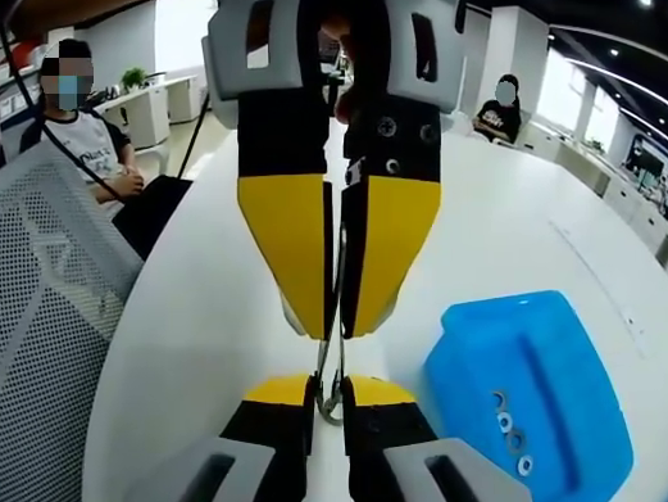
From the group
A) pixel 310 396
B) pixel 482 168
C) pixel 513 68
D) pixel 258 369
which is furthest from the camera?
pixel 513 68

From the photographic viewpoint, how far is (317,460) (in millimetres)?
118

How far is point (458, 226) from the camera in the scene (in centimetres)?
30.7

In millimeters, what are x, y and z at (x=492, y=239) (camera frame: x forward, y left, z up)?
(296, -197, 15)

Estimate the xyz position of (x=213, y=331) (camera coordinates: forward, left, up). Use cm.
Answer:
(17.5, 8.6, -5.8)

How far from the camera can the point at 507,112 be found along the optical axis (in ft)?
5.548

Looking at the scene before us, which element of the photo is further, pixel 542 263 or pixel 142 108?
pixel 142 108

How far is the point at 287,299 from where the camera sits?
72 mm

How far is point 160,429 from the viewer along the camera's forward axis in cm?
11.3

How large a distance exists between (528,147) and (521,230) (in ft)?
11.795

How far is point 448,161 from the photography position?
0.492 m

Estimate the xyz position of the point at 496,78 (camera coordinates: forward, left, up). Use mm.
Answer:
(2938, -2452, 2594)

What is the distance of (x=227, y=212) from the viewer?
11.36 inches

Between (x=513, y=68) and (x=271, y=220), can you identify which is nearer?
(x=271, y=220)

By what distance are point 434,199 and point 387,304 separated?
3.3cm

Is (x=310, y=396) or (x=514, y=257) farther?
(x=514, y=257)

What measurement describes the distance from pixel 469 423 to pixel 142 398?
197 mm

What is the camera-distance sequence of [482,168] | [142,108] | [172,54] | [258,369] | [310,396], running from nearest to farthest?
1. [310,396]
2. [258,369]
3. [482,168]
4. [142,108]
5. [172,54]

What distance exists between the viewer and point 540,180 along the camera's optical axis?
0.527 m

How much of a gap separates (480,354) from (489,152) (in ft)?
2.114

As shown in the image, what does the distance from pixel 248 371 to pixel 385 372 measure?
3.52 inches

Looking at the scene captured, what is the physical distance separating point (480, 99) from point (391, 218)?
4751mm

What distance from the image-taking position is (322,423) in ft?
0.445
